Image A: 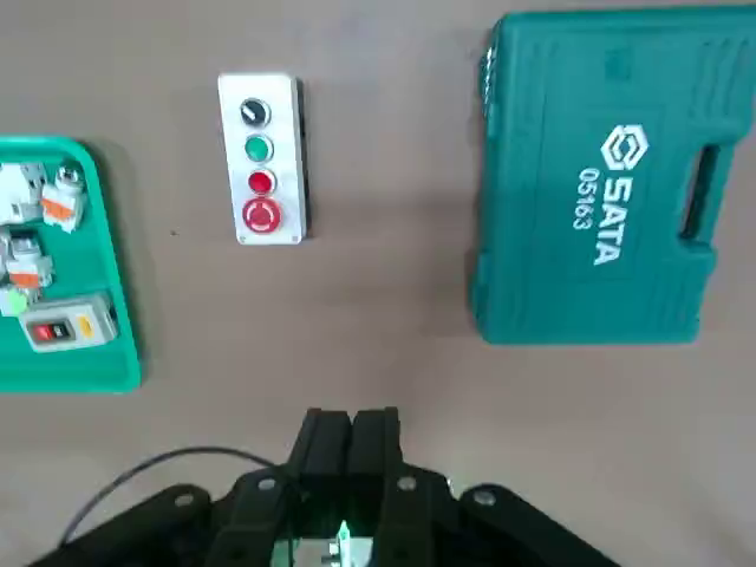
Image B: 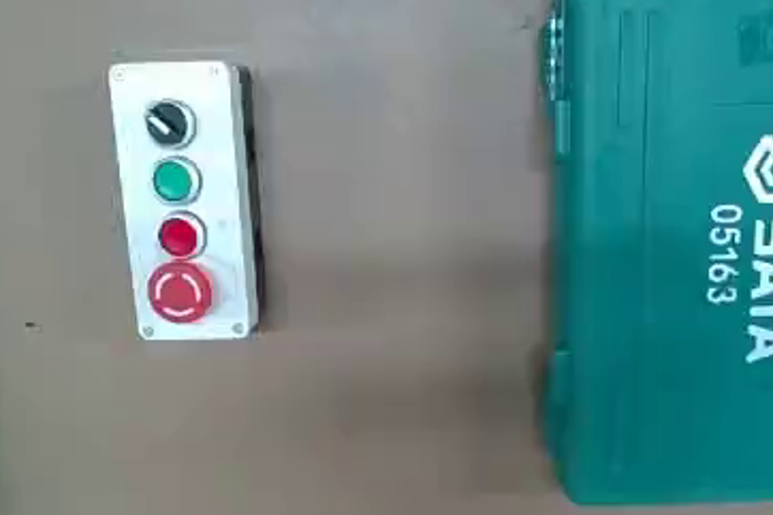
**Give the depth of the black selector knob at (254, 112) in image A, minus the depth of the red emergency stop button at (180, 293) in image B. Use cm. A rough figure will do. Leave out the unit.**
-7

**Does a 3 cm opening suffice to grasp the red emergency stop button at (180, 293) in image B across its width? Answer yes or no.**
No.

